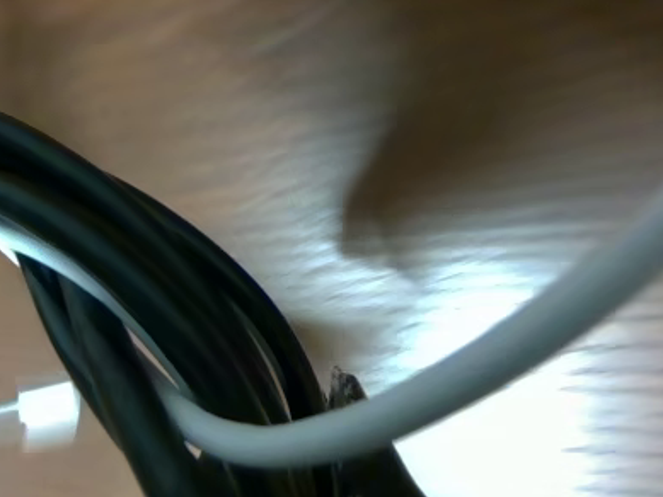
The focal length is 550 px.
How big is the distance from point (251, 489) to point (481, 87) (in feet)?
0.25

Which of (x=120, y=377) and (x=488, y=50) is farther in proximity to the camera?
(x=488, y=50)

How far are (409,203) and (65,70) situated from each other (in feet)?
0.27

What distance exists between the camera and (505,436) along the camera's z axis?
5.12 inches

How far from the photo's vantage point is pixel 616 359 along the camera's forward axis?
0.12 metres

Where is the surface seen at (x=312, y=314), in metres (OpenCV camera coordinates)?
(-0.005, 0.015, 0.130)

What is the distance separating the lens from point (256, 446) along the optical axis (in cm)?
7.2

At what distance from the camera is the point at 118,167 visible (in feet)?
0.42

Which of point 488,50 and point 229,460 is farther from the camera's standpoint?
point 488,50

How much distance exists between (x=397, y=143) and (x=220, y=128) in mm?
38

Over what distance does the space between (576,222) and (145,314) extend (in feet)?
0.26

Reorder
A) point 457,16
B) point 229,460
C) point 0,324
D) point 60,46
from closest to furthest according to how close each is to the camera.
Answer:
point 229,460
point 457,16
point 60,46
point 0,324

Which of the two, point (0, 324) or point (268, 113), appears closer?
point (268, 113)

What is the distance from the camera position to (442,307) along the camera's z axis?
120 mm

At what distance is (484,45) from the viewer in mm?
97

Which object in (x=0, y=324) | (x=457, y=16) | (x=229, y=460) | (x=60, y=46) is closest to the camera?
(x=229, y=460)

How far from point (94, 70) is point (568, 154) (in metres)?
0.10

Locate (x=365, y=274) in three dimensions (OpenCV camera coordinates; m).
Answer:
(0.007, 0.006, 0.122)

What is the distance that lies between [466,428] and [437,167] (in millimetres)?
63

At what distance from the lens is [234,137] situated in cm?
11.6

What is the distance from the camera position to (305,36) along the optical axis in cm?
10.4

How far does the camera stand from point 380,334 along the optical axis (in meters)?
0.13

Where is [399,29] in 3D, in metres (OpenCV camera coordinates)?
(0.012, -0.039, 0.099)
